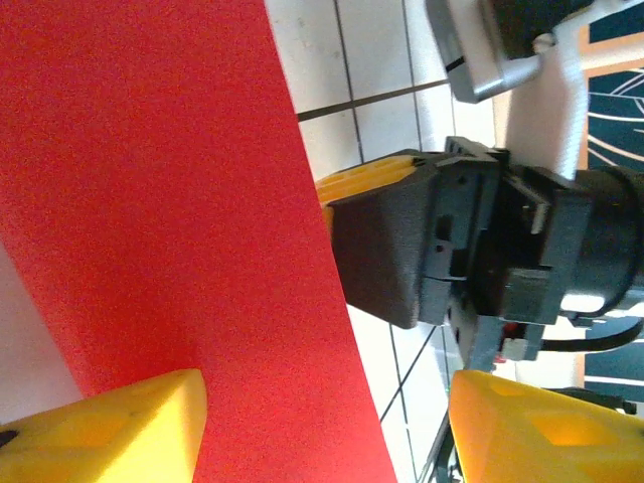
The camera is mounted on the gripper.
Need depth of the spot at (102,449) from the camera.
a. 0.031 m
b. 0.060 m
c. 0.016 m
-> b. 0.060 m
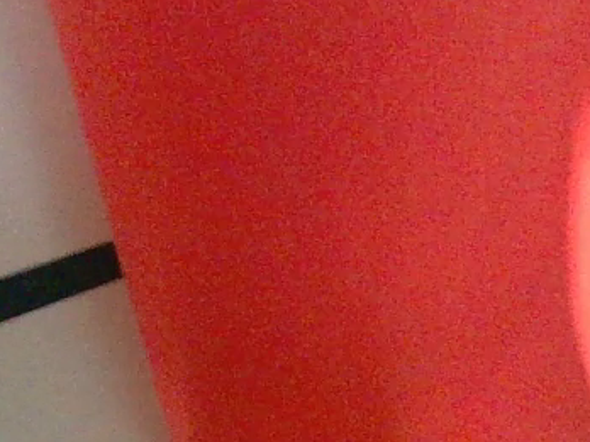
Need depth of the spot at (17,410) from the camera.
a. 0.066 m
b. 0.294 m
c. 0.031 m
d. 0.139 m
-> a. 0.066 m
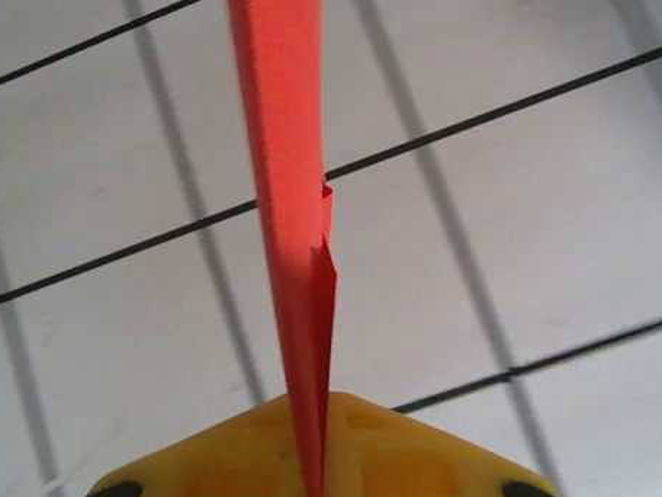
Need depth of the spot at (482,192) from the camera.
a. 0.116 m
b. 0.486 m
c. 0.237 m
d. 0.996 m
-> c. 0.237 m
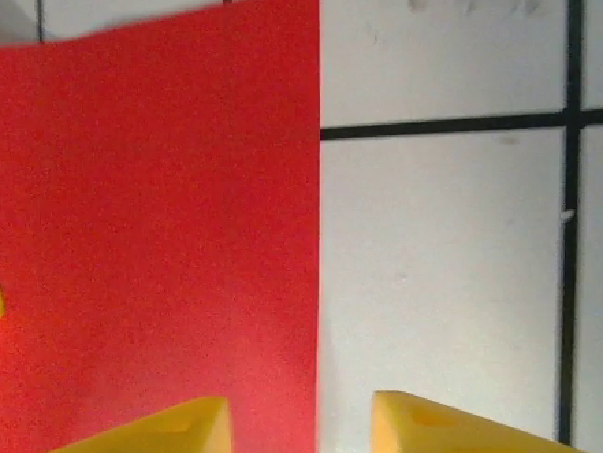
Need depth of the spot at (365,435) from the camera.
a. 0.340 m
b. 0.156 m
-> b. 0.156 m
